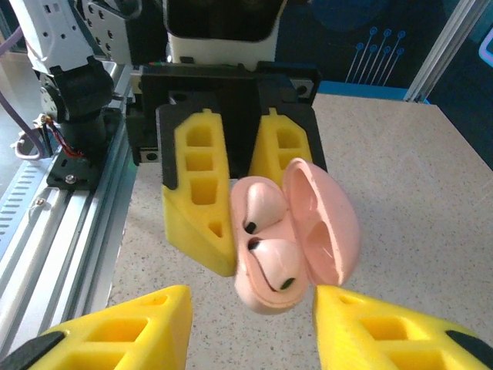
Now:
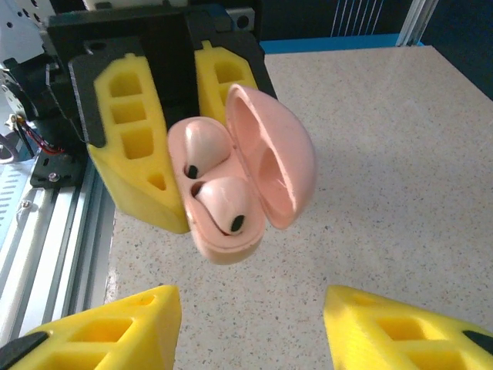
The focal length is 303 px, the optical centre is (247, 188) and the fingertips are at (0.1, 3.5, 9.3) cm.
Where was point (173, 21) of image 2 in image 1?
[246, 84]
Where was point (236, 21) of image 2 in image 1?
[296, 89]
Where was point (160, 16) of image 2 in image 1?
[236, 79]
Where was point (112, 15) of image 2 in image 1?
[196, 71]
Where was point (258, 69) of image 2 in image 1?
[314, 141]
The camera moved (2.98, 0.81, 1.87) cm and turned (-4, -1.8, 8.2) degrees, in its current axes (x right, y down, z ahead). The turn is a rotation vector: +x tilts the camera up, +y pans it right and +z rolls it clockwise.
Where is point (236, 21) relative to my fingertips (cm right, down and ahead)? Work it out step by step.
Same point in image 1: (296, 89)
Lens distortion: small
With the camera's turn undone = (296, 89) rotated by (4, 1.8, -8.2) degrees = (291, 58)
Disparity in x = 291 - 236 = 55 px
Pixels from centre = 291 - 247 = 44 px
Depth = (focal length × move right - pixels from centre × move ahead) / disparity = (303 × 2.98 - 44 × 1.87) / 55 = (902.94 - 82.28) / 55 = 820.66 / 55 = 14.9 cm
Right of the camera = (x - centre x) × depth / focal length = (236 - 247) × 14.9 / 303 = -0.5 cm
Down from the camera = (y - centre y) × depth / focal length = (21 - 188) × 14.9 / 303 = -8.2 cm
From the fingertips = (right, down, depth) - fingertips = (-0.5, -8.2, 14.9) - (0.1, 3.5, 9.3) = (-0.6, -11.7, 5.6) cm
Is that point where the fingertips would close? no
